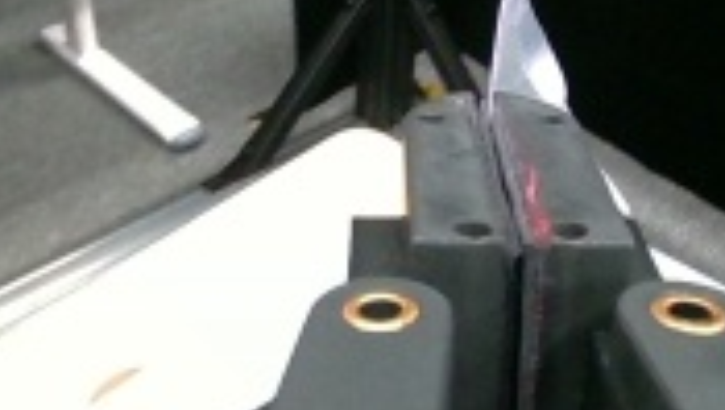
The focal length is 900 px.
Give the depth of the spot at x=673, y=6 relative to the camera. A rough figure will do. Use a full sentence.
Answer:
The range from the camera to the spot at x=673, y=6 is 127 centimeters.
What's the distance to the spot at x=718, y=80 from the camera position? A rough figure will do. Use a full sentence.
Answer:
The estimated depth of the spot at x=718, y=80 from the camera is 128 centimeters.
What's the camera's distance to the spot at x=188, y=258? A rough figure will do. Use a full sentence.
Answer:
The image puts the spot at x=188, y=258 at a depth of 53 centimeters.
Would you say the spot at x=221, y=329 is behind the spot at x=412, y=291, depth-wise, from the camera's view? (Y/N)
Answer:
Y.
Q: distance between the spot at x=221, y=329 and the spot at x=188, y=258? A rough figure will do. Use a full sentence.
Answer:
The spot at x=221, y=329 and the spot at x=188, y=258 are 7 centimeters apart.
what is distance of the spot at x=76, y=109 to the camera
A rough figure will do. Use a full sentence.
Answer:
Judging by eye, the spot at x=76, y=109 is 174 centimeters from the camera.
